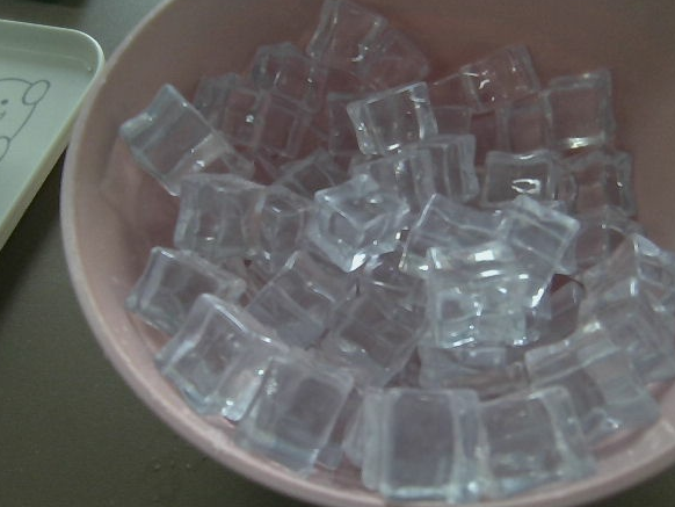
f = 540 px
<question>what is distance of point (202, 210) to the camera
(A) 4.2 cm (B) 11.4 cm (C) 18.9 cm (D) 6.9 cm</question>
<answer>C</answer>
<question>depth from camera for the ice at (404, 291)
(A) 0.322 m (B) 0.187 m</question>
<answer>B</answer>
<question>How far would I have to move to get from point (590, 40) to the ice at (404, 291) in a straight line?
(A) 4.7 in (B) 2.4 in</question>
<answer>A</answer>
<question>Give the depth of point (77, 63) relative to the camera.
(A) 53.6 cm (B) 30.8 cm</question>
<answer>B</answer>
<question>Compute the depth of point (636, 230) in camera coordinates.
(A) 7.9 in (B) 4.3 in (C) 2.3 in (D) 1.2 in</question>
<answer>A</answer>
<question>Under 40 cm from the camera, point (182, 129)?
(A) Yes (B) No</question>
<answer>A</answer>
